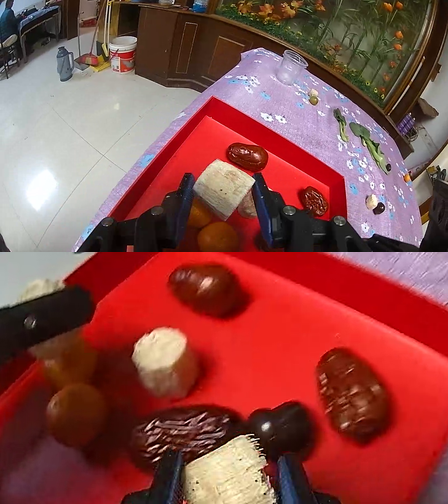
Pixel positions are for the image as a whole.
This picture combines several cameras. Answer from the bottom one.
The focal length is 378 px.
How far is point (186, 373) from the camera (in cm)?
18.1
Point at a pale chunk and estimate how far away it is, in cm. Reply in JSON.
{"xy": [166, 362], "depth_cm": 17.0}
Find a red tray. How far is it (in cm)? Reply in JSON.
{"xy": [429, 321], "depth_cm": 16.2}
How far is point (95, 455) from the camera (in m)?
0.184
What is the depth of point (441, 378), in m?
0.164
